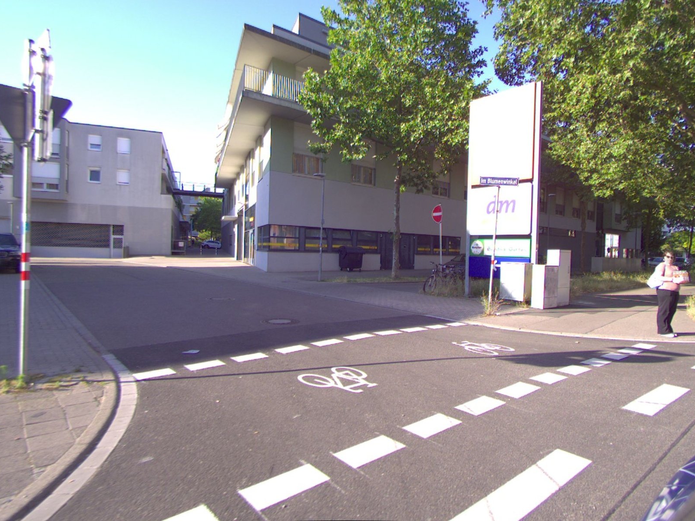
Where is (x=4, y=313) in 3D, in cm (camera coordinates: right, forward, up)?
(-684, 861, -101)

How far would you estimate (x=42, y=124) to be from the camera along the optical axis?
472 cm

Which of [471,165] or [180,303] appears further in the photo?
[471,165]

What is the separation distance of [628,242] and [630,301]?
50.1 metres

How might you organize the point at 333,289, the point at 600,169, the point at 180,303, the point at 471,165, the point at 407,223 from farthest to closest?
the point at 600,169
the point at 407,223
the point at 333,289
the point at 471,165
the point at 180,303

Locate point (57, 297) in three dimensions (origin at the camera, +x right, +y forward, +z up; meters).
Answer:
(-7.73, 11.49, -0.94)

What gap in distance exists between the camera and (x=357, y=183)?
2613cm

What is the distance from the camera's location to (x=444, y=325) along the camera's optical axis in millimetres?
8617

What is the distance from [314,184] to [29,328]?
1789 cm

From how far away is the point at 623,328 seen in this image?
8.97 m

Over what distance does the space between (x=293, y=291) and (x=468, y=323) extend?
6.87 m

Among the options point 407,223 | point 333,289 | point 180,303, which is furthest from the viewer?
point 407,223

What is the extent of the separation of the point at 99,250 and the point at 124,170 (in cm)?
765

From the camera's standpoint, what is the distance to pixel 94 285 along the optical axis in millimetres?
14056

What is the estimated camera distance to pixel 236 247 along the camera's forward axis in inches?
1579

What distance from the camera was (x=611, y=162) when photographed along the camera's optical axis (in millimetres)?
30459

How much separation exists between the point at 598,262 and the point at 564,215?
351 inches

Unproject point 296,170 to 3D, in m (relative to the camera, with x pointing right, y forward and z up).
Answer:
(-2.81, 23.65, 4.77)

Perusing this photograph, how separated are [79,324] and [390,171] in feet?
73.3

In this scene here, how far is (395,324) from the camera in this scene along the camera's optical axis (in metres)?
8.45

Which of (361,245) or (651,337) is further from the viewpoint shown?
(361,245)

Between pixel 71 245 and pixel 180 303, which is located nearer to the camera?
pixel 180 303

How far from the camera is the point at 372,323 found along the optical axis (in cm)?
848
